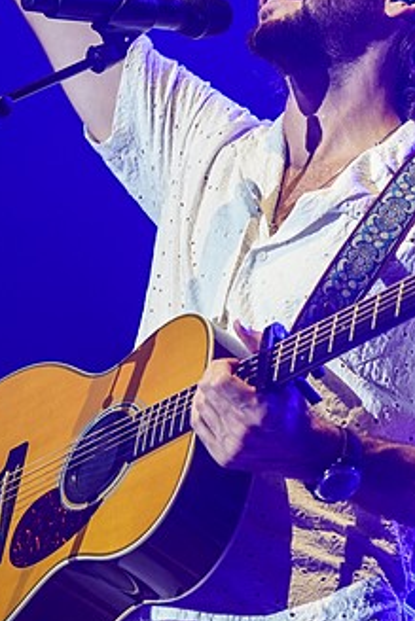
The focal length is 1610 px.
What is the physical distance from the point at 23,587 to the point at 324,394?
599 mm

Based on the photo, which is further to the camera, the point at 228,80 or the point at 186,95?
the point at 228,80

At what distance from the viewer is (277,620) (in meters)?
2.51

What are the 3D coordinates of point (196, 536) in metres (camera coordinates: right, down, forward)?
(-0.02, 0.34, 2.44)

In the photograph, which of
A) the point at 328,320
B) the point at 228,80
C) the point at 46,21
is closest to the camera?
the point at 328,320

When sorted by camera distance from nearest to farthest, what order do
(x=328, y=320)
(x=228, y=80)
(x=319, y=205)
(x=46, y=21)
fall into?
1. (x=328, y=320)
2. (x=319, y=205)
3. (x=46, y=21)
4. (x=228, y=80)

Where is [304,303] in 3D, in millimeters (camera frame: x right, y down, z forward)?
(168, -12, 2792)

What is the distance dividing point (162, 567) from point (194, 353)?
36 cm

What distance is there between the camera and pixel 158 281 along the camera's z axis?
10.4ft

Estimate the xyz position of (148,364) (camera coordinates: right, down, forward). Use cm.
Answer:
(-10, 9, 275)

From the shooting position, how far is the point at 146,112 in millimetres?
3393

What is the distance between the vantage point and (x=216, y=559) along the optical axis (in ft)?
8.00

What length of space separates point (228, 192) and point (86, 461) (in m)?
0.69

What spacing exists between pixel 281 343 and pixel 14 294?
9.14 ft

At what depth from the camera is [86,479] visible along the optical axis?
2731mm

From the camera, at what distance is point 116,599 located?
262cm

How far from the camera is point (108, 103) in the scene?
349 cm

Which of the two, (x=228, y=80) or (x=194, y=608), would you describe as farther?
(x=228, y=80)

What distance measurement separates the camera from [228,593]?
8.28ft

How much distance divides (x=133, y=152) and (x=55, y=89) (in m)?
1.81

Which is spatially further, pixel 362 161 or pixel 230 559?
pixel 362 161

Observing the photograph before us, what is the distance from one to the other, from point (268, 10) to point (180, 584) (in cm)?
134

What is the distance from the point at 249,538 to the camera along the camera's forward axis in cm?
254
